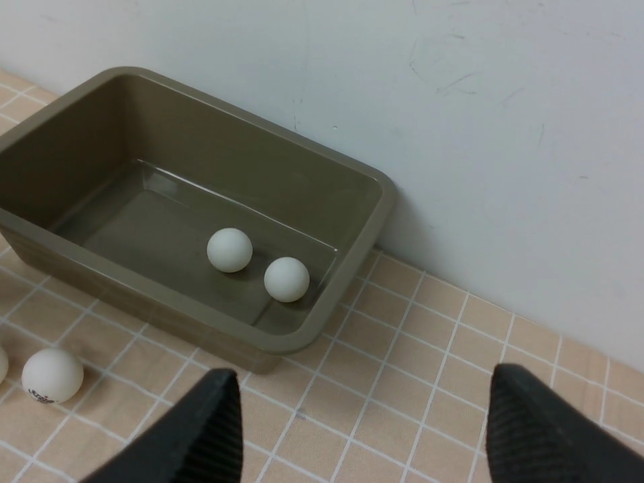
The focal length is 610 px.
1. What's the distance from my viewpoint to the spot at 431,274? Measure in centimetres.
Estimated at 61.5 centimetres.
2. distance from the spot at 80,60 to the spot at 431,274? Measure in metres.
~0.437 metres
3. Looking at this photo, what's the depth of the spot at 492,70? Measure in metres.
Its depth is about 0.470 metres.
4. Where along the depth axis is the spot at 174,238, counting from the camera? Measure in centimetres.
Somewhere near 58.9 centimetres.
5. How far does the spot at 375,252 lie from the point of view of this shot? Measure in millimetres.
I'd estimate 621 millimetres.
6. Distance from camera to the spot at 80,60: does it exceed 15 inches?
yes
